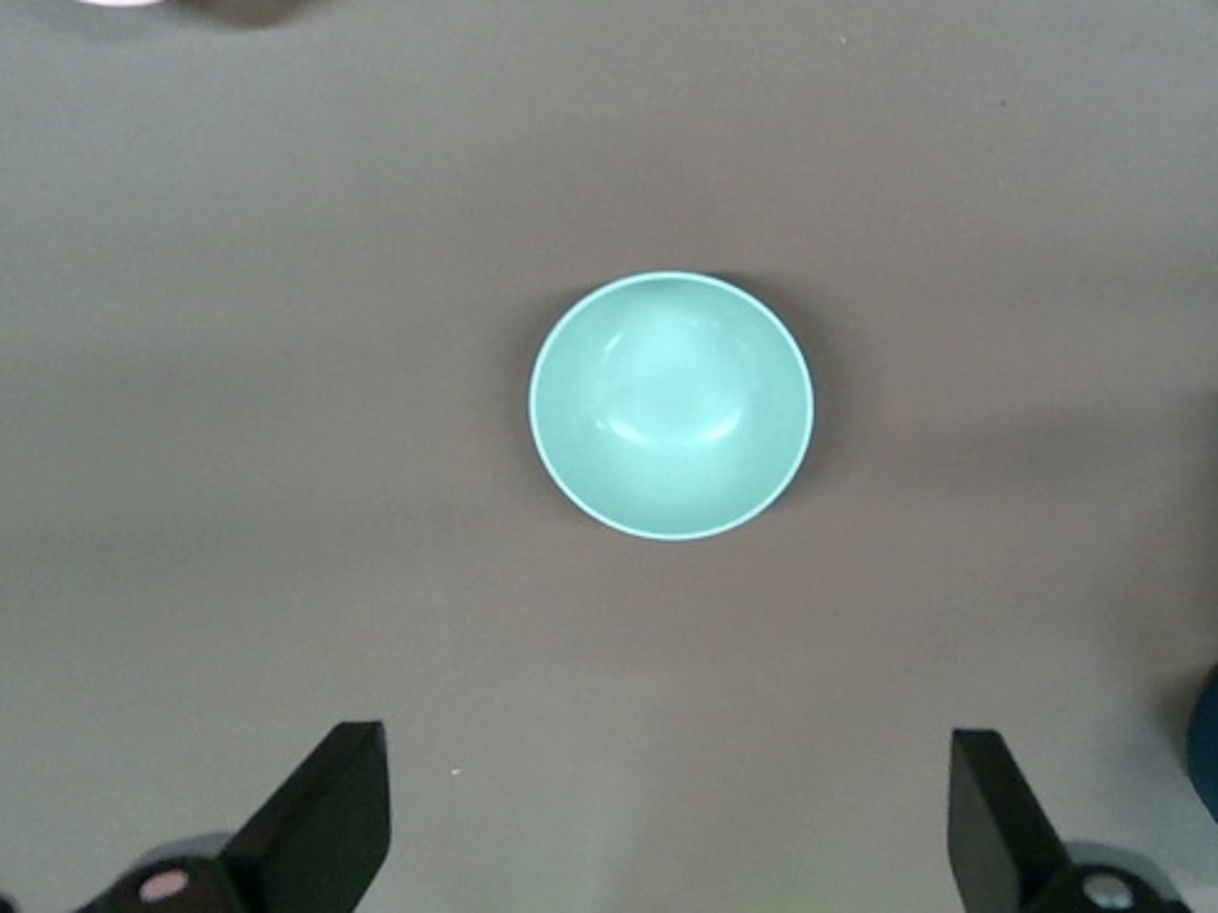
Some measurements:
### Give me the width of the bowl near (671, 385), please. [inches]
Measured across, the bowl near (671, 385) comes to 5.4 in.

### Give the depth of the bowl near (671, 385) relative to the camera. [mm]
The camera is separated from the bowl near (671, 385) by 503 mm.

